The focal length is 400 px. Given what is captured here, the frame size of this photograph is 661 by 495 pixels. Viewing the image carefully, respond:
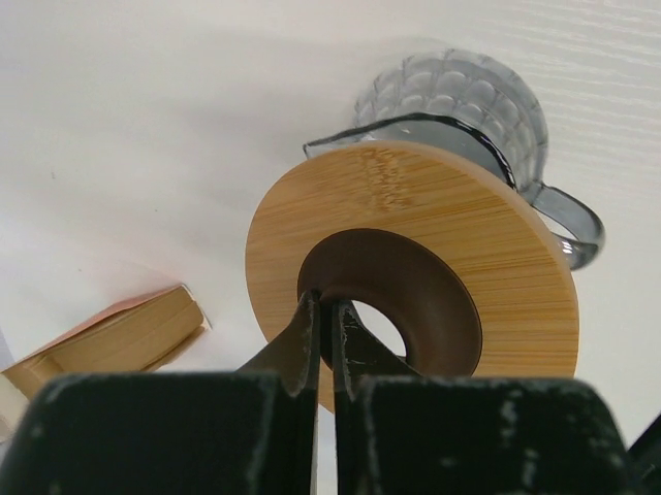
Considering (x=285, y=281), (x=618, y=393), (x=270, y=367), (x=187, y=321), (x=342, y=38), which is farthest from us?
(x=187, y=321)

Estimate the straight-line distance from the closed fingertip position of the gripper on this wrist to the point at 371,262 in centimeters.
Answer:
2.9

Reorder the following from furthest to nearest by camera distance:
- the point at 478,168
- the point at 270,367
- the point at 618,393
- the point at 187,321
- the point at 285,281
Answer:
the point at 187,321, the point at 618,393, the point at 285,281, the point at 478,168, the point at 270,367

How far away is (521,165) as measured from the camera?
0.20 m

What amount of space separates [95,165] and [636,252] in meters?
0.41

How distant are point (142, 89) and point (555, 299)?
30.9cm

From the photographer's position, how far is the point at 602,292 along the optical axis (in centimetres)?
25.1

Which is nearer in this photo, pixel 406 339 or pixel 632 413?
pixel 406 339

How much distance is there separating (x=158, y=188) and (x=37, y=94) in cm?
13.0

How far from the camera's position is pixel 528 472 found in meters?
0.03

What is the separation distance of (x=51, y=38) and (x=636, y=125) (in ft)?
1.31

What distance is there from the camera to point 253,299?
0.550ft

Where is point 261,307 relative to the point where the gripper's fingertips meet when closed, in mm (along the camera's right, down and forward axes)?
(-28, 6, 18)

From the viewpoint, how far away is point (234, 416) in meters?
0.03

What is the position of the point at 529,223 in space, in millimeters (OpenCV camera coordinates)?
(54, -8, 110)

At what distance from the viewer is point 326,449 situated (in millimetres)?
100

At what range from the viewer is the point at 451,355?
0.414 ft

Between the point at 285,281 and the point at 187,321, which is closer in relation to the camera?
the point at 285,281

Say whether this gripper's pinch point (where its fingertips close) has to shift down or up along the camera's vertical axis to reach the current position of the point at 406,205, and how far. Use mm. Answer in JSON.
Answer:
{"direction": "up", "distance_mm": 31}

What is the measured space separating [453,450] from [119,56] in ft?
1.15

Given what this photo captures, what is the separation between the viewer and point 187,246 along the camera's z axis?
0.36 m

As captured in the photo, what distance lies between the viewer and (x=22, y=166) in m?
0.39

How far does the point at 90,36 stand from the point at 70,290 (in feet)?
0.95

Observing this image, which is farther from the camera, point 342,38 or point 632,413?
point 632,413

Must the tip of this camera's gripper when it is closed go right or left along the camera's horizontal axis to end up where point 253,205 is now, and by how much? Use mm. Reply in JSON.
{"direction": "left", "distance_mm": 61}

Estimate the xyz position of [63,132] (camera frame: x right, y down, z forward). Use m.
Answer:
(-0.236, -0.103, 0.349)

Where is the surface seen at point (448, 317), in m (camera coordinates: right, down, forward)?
(0.035, 0.020, 0.124)
